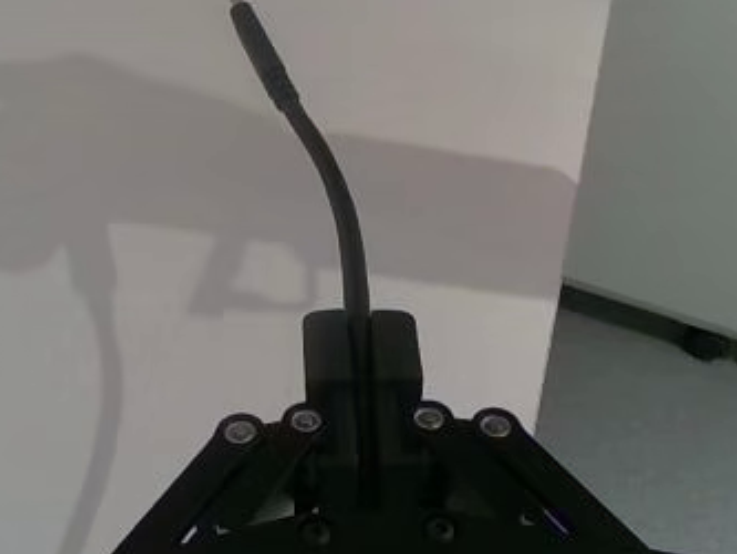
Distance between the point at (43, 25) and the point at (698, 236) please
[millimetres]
The distance is about 891 mm.
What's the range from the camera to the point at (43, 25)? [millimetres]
Estimated at 331 mm.
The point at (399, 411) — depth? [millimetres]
156 mm, roughly.
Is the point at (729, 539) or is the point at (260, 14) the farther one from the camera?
the point at (729, 539)
